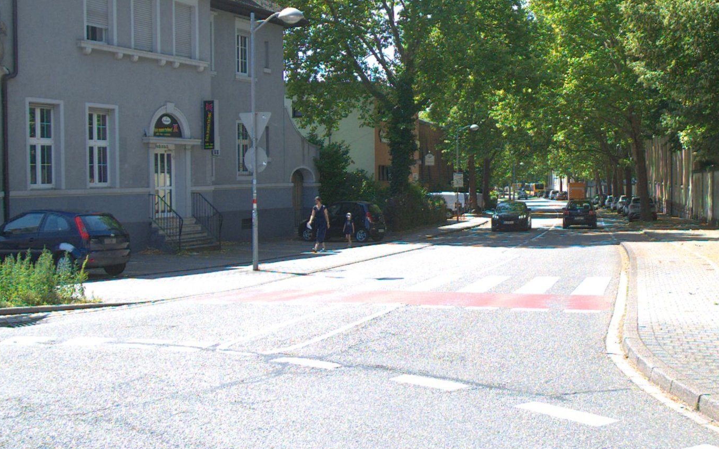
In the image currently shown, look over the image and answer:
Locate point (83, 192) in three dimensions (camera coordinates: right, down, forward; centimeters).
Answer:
(-775, -87, 2445)

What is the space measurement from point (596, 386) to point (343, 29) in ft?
104

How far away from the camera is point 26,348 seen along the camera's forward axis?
32.4 ft

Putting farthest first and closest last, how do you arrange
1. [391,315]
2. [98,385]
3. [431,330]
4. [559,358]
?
[391,315], [431,330], [559,358], [98,385]

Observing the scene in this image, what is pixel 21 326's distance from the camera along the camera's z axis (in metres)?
12.2

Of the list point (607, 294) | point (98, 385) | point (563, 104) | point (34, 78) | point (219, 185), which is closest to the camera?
point (98, 385)

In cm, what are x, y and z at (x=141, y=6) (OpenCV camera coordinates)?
(-672, -642, 2658)

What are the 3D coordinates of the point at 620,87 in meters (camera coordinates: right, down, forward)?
(13.05, -6.56, 41.65)

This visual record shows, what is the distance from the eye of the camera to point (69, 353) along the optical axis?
369 inches

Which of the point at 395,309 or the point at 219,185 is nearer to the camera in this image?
the point at 395,309

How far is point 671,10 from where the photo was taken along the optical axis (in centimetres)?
1841

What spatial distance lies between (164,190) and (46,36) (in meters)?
6.18

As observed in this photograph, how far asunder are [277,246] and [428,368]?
23.2 meters

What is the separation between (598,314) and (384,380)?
181 inches

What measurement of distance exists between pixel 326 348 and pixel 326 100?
31177mm

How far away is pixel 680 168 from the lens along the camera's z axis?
2353 inches

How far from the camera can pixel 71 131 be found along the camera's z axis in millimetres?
24115

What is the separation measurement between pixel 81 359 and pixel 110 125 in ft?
58.3

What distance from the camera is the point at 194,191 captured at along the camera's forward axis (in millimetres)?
28385

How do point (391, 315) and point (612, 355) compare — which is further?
point (391, 315)

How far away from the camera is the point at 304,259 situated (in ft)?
78.5

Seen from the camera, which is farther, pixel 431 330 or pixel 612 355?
pixel 431 330

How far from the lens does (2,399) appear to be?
7.21m
